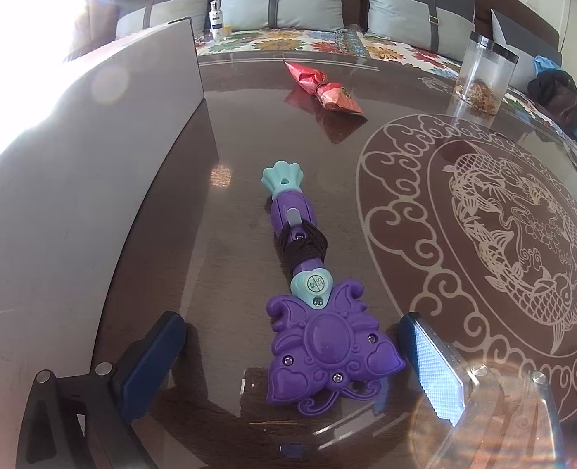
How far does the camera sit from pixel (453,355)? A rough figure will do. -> About 7 centimetres
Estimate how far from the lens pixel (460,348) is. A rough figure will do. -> About 10 centimetres
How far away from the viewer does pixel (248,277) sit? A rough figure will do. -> About 13 centimetres
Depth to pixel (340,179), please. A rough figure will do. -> About 17 centimetres
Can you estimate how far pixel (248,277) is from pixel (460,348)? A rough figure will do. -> About 12 centimetres
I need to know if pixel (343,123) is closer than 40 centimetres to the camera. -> Yep
